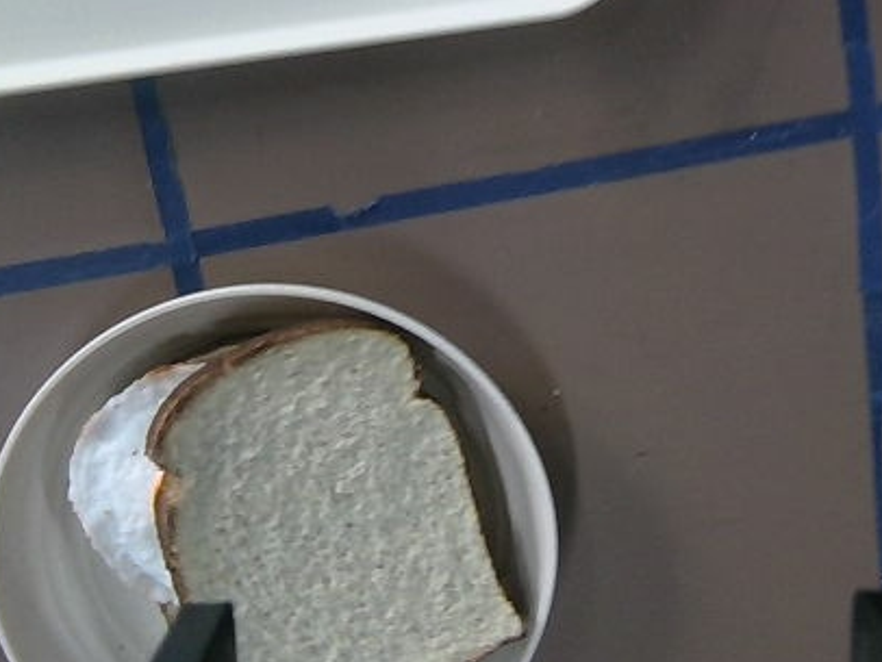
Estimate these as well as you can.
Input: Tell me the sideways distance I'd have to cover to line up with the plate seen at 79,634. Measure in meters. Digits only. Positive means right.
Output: -0.154
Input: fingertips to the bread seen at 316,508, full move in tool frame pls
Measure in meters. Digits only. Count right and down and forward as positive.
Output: [-0.062, 0.042, 0.172]
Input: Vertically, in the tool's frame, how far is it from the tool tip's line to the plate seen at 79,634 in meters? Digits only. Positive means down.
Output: 0.100
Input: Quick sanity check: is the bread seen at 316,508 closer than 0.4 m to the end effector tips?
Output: Yes
